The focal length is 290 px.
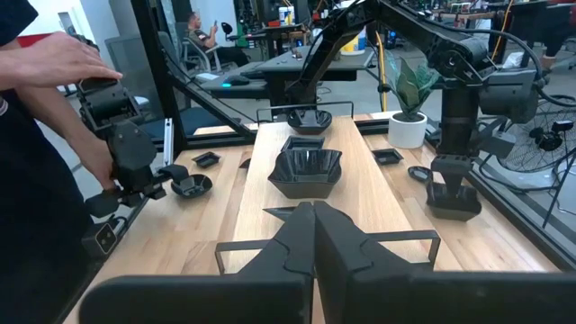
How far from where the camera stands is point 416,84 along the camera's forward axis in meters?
0.698

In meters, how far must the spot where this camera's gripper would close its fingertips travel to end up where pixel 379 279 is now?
0.055

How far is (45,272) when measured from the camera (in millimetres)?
445

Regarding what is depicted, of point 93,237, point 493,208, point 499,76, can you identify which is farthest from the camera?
point 493,208

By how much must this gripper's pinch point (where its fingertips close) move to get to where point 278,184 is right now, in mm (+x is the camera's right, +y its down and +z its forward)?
(-19, 6, 247)

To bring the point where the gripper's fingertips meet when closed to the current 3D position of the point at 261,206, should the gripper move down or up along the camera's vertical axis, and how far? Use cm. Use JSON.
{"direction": "down", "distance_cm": 3.4}

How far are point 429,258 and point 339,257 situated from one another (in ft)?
0.808

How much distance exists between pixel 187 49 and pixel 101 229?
4.851 m

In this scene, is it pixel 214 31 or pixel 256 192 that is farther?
pixel 214 31

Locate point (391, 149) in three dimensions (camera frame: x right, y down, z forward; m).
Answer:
(0.274, -0.039, 0.758)

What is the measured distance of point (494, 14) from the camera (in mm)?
3675

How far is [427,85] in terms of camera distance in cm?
70.2

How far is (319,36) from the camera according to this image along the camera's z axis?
26.44 inches

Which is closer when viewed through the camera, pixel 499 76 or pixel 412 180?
pixel 499 76

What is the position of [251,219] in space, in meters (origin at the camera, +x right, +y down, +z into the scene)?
(-0.041, 0.064, 0.347)

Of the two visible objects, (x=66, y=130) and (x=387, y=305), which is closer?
(x=387, y=305)

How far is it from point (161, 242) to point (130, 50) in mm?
1818

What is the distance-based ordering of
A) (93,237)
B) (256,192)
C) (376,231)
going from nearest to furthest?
(376,231) < (256,192) < (93,237)

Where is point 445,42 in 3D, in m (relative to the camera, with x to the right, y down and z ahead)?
(0.256, -0.196, 0.466)

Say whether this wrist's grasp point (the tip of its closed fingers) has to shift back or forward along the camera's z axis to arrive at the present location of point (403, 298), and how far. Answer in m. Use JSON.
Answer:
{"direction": "back", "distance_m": 0.068}

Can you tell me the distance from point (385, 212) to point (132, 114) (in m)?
0.420

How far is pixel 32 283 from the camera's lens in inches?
16.77

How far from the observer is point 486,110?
1.516 feet

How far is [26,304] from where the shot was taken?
1.361 ft

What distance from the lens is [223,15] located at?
15.680 feet

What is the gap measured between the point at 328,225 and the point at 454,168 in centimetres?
47.2

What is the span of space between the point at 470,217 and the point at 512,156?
1822 millimetres
